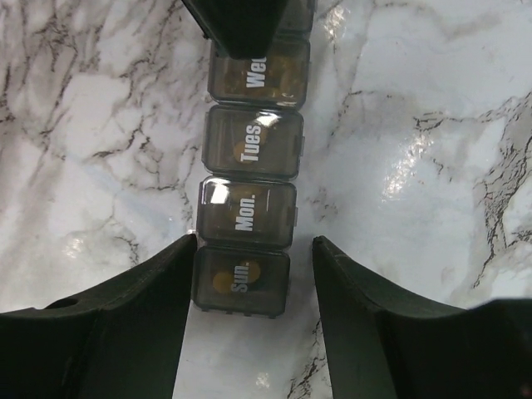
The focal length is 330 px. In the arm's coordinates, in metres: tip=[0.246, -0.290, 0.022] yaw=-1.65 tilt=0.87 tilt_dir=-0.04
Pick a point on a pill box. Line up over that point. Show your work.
Pill box: pixel (235, 282)
Spot straight below the gripper: (254, 244)
Gap right in the image ≈ -0.006 m
Gap up in the image ≈ -0.015 m
Image right, in the arm's axes = (cos(yaw), sin(yaw)) = (cos(-1.65), sin(-1.65)) = (-0.079, -0.997)
Image up, in the arm's axes = (-sin(yaw), cos(yaw)) = (0.997, -0.079)
Move = gap right × image right + gap up × image up = -0.006 × (-0.079, -0.997) + (-0.015) × (0.997, -0.079) = (-0.014, 0.007) m
Goal = tip + move = (0.246, -0.290) + (-0.014, 0.007) = (0.232, -0.283) m
Length of the move = √((-0.014)² + 0.007²) = 0.016 m
Lined up before moving (within 0.02 m)? 0.016 < 0.02, so yes
